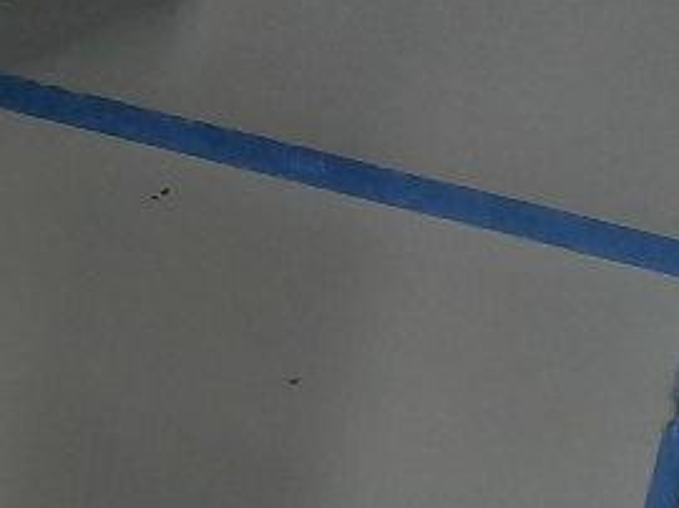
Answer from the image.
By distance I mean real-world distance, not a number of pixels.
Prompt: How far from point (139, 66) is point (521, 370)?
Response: The actual distance between point (521, 370) and point (139, 66) is close to 13.9 cm.

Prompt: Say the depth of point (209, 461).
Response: Judging by eye, point (209, 461) is 33.4 cm from the camera.

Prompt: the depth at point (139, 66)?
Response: Along the camera's viewing axis, point (139, 66) is 33.3 cm out.

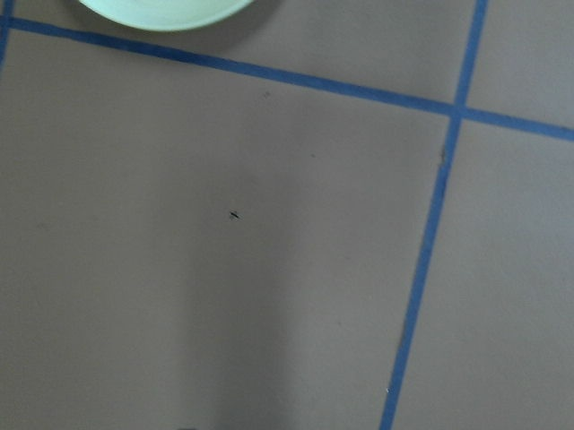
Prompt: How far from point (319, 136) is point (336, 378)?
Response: The actual distance between point (336, 378) and point (319, 136) is close to 21.8 cm.

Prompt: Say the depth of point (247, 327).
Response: Judging by eye, point (247, 327) is 38.0 cm from the camera.

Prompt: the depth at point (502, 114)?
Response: Along the camera's viewing axis, point (502, 114) is 36.1 cm out.

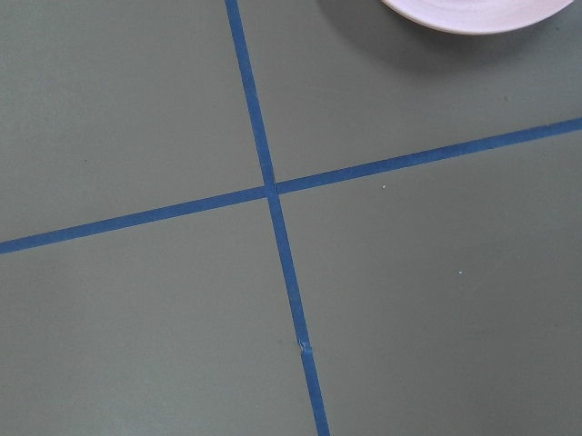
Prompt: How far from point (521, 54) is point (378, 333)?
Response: The actual distance between point (378, 333) and point (521, 54) is close to 26.1 cm.

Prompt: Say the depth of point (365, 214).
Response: Judging by eye, point (365, 214) is 35.5 cm from the camera.

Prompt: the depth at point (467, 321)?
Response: Along the camera's viewing axis, point (467, 321) is 35.4 cm out.

